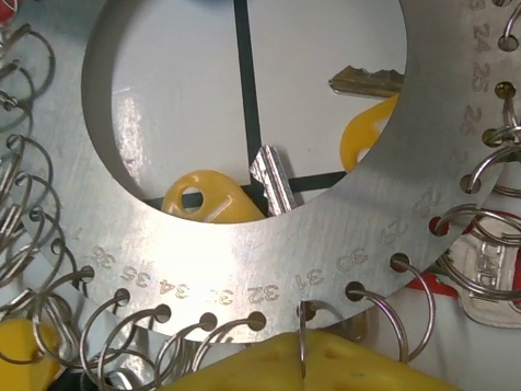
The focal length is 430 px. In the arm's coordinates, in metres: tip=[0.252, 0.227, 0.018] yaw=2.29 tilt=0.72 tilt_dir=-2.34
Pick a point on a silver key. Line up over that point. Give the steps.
Silver key: pixel (486, 262)
Going straight down, the gripper lands at: (307, 354)
Offset right in the picture ≈ 0.043 m
Offset up in the picture ≈ 0.021 m
Picture right, in the arm's axes = (cos(yaw), sin(yaw)) = (cos(2.29), sin(2.29)) = (-0.659, 0.752)
Picture up, in the arm's axes = (-sin(yaw), cos(yaw)) = (-0.752, -0.659)
Move = offset right × picture right + offset up × picture up = 0.043 × (-0.659, 0.752) + 0.021 × (-0.752, -0.659) = (-0.044, 0.018) m
New position = tip + move = (0.252, 0.227) + (-0.044, 0.018) = (0.208, 0.245) m
Distance to move = √((-0.044)² + 0.018²) = 0.048 m
Lined up to begin with (within 0.02 m)? 0.048 ≥ 0.02, so no
